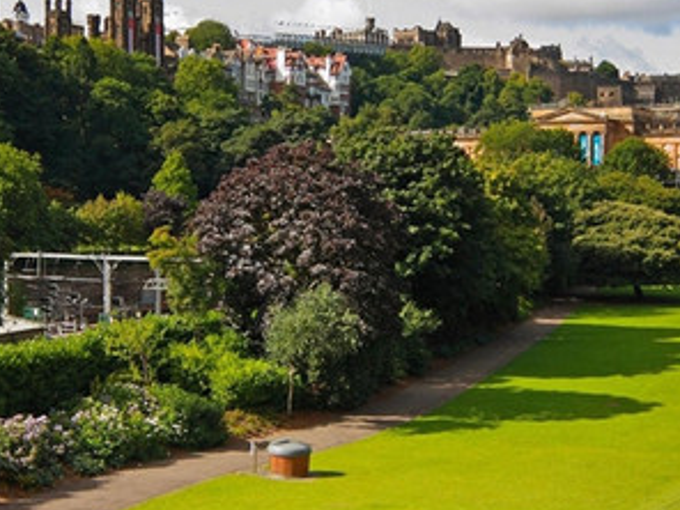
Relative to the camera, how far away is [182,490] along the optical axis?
27.4 meters

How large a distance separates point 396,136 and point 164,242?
1412 cm

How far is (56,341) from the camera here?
3404 cm

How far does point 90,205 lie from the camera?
73784 mm

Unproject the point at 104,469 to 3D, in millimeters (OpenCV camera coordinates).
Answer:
(-5237, 4776, 29356)

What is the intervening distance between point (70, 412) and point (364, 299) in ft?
33.0

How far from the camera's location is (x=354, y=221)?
38812mm

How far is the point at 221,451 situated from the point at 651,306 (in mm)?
41565

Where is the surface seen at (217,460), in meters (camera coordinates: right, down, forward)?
(-2.91, 4.86, 31.33)

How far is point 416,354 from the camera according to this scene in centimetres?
4575

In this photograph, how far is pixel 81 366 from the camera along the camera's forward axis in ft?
112

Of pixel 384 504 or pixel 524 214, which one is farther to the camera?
pixel 524 214

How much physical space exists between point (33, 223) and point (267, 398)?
2917 cm

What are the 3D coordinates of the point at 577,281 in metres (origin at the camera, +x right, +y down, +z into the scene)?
(13.11, 1.46, 73.71)

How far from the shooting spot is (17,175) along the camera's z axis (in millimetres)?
62282

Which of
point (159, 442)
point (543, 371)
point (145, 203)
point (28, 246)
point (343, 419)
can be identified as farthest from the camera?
point (145, 203)

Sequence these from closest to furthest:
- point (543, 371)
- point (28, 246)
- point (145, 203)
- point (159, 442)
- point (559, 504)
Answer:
point (559, 504), point (159, 442), point (543, 371), point (28, 246), point (145, 203)

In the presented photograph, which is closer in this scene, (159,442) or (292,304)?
(159,442)

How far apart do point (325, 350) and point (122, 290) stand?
21660 mm

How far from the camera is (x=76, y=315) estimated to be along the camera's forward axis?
50.0m

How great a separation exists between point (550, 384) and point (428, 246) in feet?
24.8

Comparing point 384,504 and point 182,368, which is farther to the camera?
point 182,368

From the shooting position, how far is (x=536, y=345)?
174ft
